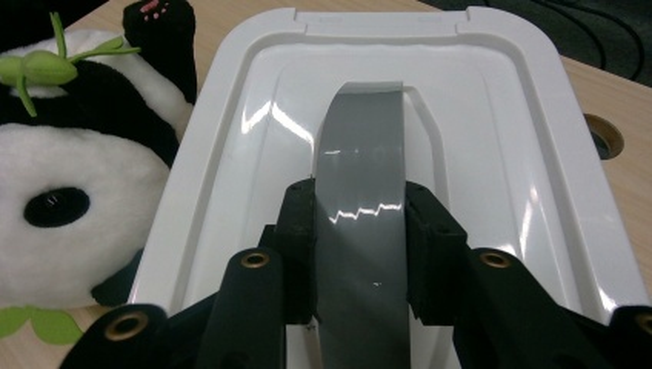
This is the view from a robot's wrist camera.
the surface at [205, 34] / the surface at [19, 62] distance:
0.214 m
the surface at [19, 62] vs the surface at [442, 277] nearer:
The surface at [442, 277]
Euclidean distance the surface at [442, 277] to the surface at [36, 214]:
0.207 m
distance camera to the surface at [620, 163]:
0.275 m
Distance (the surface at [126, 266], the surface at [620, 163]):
0.379 m
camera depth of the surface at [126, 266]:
0.203 m
